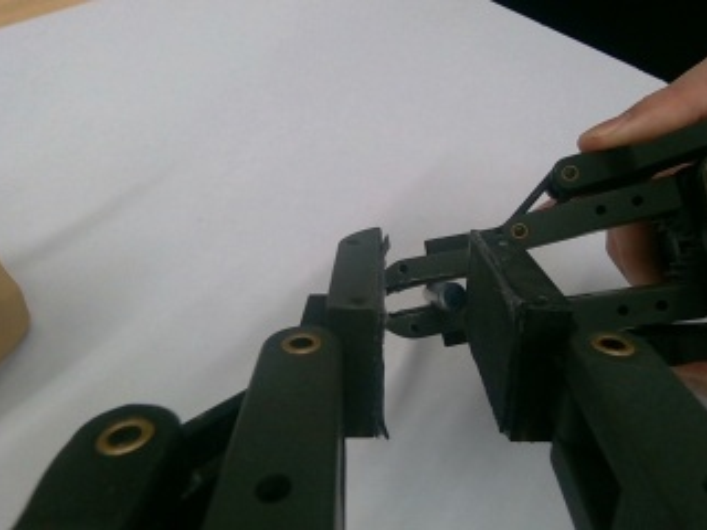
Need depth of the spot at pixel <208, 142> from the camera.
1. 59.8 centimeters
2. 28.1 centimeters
2
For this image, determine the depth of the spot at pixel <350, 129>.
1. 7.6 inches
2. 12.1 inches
2
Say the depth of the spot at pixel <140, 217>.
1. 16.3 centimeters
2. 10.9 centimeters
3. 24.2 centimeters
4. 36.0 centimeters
3
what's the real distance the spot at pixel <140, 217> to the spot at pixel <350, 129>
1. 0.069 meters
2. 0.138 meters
2
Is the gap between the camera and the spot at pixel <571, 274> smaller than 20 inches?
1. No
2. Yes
2
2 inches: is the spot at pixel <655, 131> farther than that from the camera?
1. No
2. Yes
2
